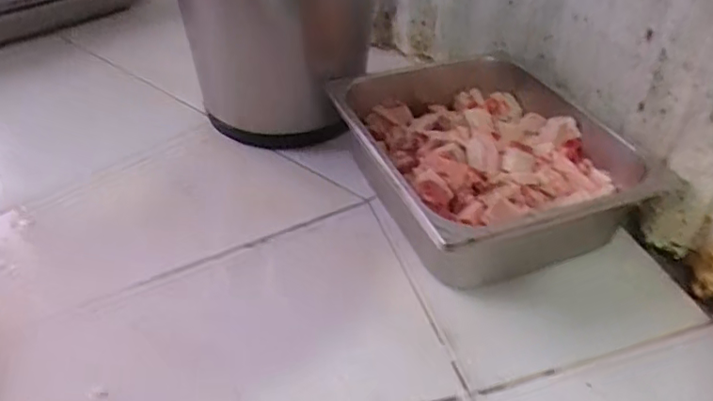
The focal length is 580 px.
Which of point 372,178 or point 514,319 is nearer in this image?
point 514,319

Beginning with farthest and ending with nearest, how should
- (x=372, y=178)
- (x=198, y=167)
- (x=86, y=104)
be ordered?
(x=86, y=104) > (x=198, y=167) > (x=372, y=178)

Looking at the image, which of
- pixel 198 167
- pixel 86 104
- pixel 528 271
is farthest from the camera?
pixel 86 104

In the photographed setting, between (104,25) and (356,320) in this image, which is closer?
(356,320)

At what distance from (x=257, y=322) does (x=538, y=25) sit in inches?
21.51

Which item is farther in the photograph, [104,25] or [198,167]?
[104,25]

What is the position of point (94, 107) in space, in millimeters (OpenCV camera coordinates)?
(-400, -141, 887)

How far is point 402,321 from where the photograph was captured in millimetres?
697

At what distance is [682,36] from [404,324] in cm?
41.9

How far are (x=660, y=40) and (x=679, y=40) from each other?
0.059ft

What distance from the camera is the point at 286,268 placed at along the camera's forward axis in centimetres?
64.6

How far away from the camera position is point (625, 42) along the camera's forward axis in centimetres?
66.9

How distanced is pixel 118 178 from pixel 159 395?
327 mm

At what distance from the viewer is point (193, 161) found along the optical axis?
79.1 centimetres

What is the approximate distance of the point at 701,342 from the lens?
0.521 meters

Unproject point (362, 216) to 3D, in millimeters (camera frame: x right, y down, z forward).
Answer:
(7, 18, 692)

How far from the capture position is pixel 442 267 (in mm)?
571

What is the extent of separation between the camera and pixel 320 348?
66.6cm

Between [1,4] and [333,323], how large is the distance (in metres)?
0.803

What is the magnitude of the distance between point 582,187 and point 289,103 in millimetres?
600

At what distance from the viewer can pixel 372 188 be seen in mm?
684

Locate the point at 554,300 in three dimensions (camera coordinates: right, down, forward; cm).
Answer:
(20.5, 10.3, 60.1)

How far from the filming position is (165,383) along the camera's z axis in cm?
62.1
